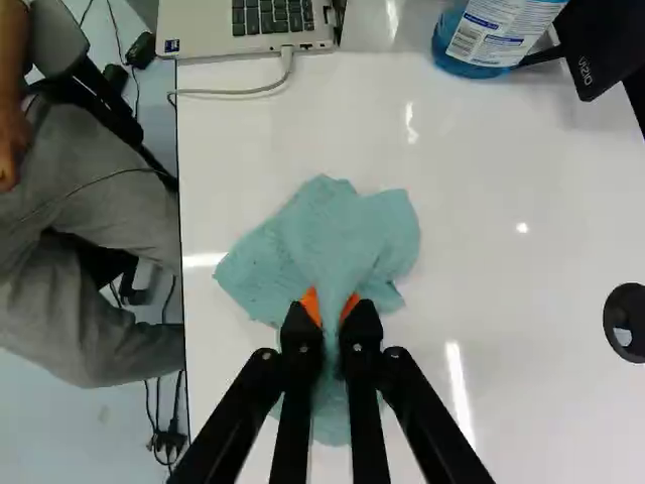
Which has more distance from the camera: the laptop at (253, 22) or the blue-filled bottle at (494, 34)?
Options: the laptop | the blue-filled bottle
the laptop
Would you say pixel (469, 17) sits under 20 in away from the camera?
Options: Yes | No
Yes
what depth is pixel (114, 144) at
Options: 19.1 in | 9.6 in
19.1 in
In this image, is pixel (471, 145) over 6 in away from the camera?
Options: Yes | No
Yes
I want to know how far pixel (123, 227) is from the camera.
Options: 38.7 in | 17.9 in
17.9 in
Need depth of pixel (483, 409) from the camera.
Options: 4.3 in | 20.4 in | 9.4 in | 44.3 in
9.4 in
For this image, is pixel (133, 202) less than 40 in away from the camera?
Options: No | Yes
Yes
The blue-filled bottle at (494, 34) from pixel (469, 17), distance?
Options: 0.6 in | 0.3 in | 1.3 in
1.3 in
